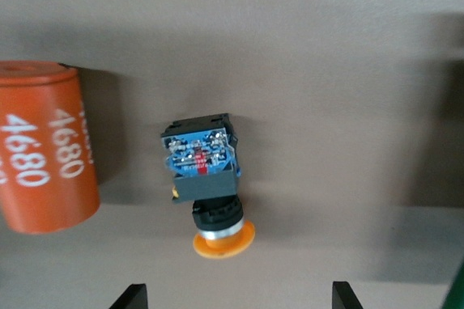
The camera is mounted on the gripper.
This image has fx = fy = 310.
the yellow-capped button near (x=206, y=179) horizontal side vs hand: left
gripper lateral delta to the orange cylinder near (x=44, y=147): left by 90 millimetres
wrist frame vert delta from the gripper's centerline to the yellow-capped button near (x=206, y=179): up by 57 millimetres
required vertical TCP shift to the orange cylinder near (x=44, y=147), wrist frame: up by 75 millimetres
